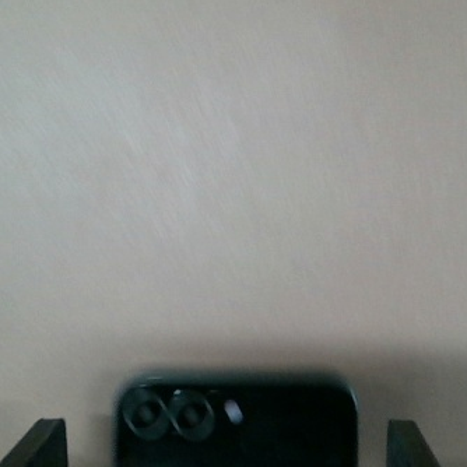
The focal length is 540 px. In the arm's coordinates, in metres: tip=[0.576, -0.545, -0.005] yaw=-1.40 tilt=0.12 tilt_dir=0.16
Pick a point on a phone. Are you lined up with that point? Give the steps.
Phone: pixel (236, 464)
Where the gripper would land: (227, 432)
Offset right in the image ≈ 0.004 m
Offset up in the image ≈ -0.009 m
Image right, in the arm's axes = (cos(yaw), sin(yaw)) = (cos(-1.40), sin(-1.40)) = (0.170, -0.985)
Image up, in the arm's axes = (-sin(yaw), cos(yaw)) = (0.985, 0.170)
Move = offset right × image right + offset up × image up = 0.004 × (0.170, -0.985) + (-0.009) × (0.985, 0.170) = (-0.008, -0.005) m
New position = tip + move = (0.576, -0.545) + (-0.008, -0.005) = (0.568, -0.550) m
Distance to move = √((-0.008)² + (-0.005)²) = 0.009 m
Lined up (within 0.02 m)? 0.009 < 0.02, so yes
